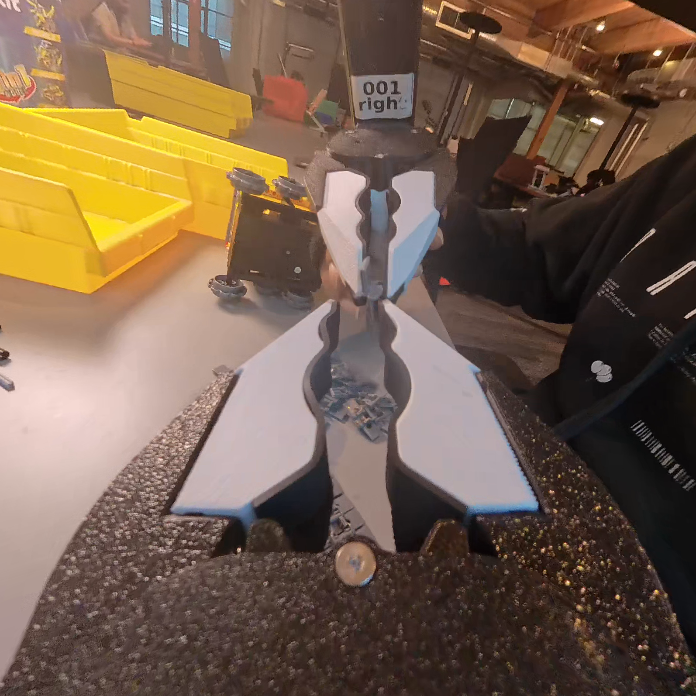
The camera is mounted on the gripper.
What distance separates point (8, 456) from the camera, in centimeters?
20.8 centimeters

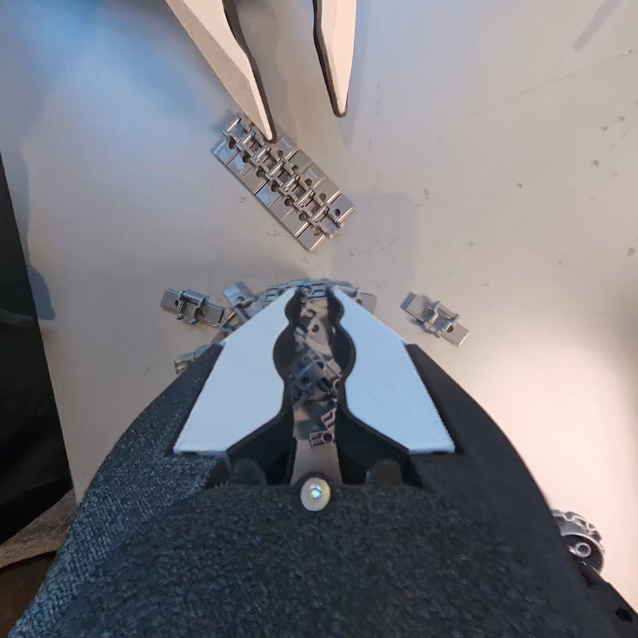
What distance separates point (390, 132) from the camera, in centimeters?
16.1 centimeters

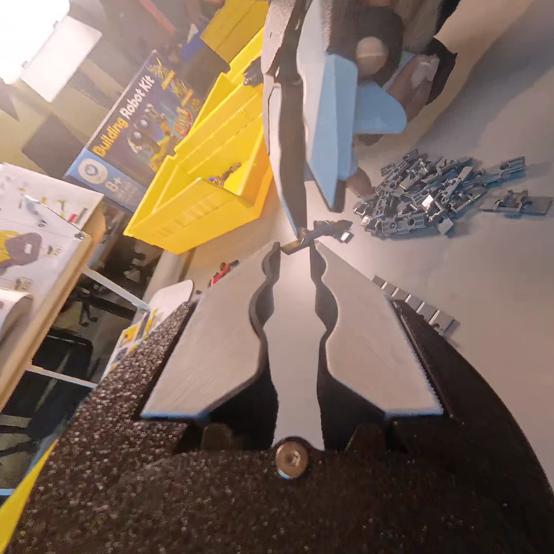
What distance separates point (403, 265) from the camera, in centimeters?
22.3 centimeters

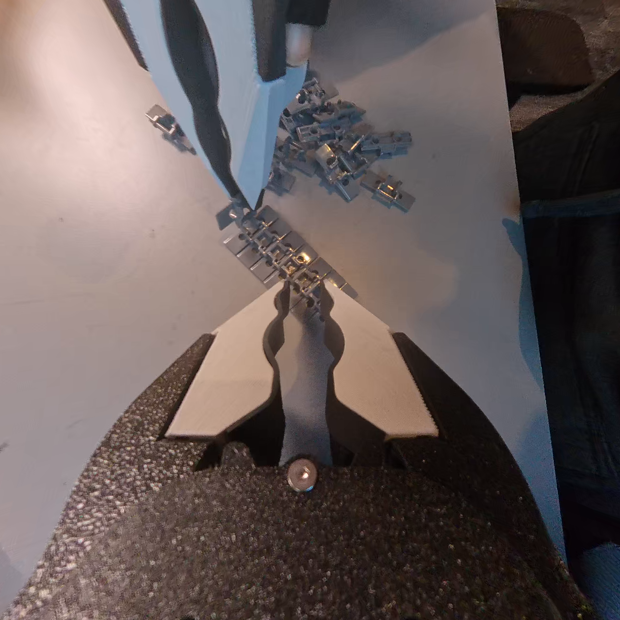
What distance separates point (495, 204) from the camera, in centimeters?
18.8 centimeters

